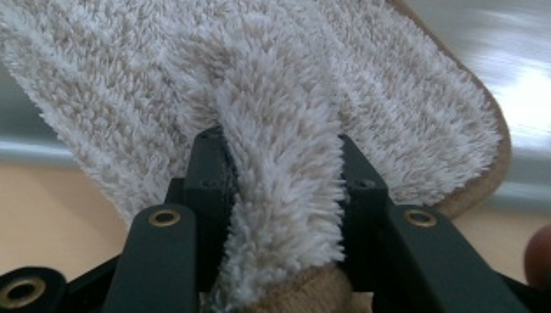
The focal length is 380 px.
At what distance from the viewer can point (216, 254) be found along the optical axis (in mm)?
77

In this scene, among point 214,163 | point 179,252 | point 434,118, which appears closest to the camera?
point 179,252

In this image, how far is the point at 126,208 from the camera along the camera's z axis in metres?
0.094

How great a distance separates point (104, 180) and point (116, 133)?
15 mm

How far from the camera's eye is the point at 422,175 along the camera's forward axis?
4.75 inches

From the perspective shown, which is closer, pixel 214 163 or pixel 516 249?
pixel 214 163

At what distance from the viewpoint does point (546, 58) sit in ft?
0.618

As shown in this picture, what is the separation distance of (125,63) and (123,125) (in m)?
0.025

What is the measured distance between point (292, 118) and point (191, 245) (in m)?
0.040

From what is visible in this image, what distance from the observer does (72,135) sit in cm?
10.1

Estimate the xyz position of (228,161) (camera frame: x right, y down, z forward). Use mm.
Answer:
(-11, 1, 87)

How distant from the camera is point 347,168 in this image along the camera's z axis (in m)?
0.085

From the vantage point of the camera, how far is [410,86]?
0.140 meters

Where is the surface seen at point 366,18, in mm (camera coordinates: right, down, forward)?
(39, -60, 166)

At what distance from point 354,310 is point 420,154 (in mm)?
66

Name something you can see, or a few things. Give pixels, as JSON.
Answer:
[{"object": "fluffy cloth", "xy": [237, 60]}]

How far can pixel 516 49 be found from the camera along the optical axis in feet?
0.622

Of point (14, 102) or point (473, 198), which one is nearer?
point (473, 198)
